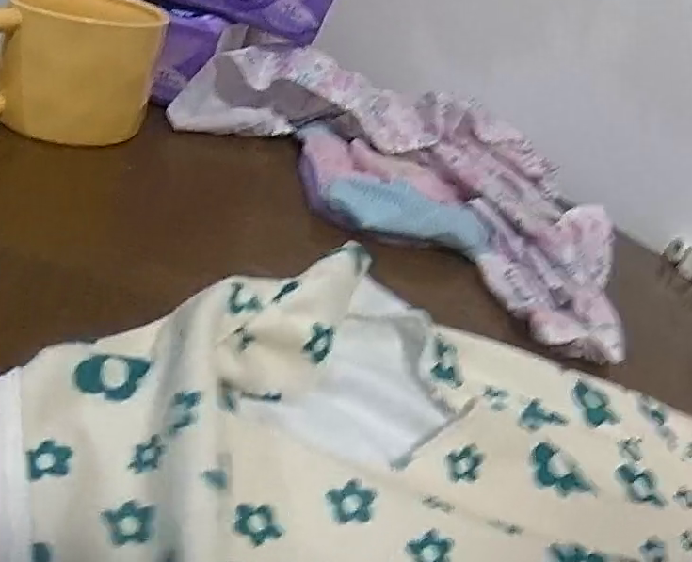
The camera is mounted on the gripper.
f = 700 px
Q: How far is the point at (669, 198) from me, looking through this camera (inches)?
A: 28.6 in
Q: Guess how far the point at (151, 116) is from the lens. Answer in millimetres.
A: 454 mm
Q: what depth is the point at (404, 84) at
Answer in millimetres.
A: 697 mm
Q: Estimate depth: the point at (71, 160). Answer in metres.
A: 0.360 m
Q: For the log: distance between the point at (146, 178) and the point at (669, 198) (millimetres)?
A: 589 mm
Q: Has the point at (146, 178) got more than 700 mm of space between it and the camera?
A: No
